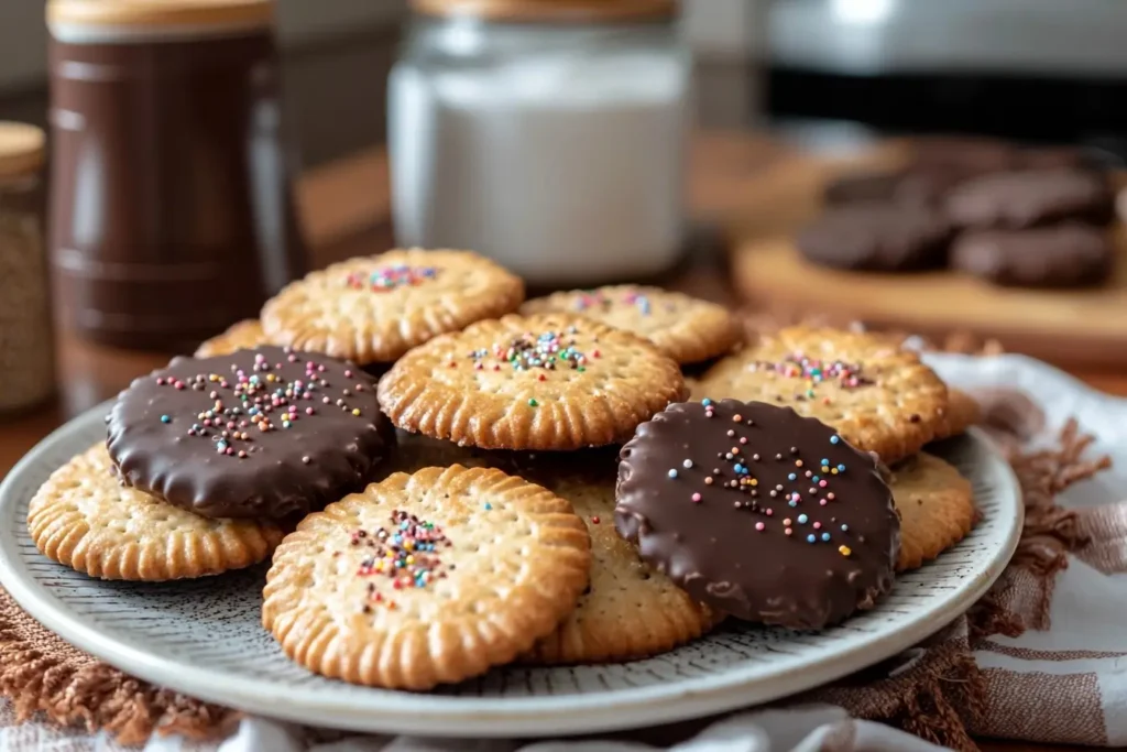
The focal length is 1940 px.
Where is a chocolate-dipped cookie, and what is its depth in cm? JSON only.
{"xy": [249, 433], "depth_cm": 43.7}
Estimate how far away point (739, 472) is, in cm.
42.0
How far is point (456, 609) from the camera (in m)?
0.38
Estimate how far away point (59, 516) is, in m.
0.43
